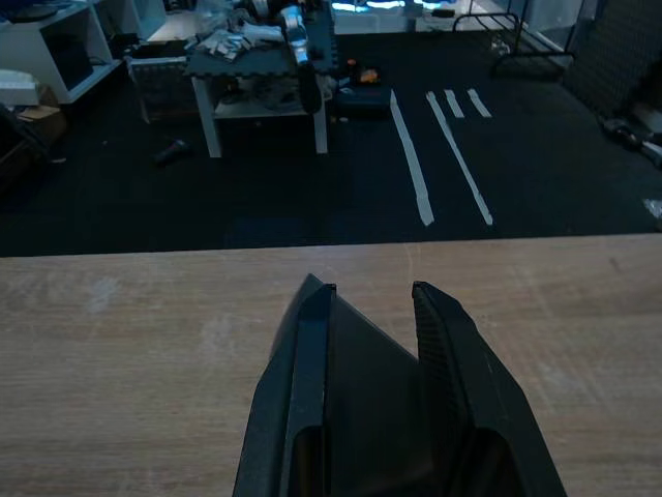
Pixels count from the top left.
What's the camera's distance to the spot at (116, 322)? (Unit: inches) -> 9.9
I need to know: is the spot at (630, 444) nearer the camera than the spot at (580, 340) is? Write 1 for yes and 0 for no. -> 1
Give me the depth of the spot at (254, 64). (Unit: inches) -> 46.0
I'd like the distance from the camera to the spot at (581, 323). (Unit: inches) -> 9.9
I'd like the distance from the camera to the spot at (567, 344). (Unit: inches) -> 9.6
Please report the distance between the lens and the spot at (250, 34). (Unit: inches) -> 48.2
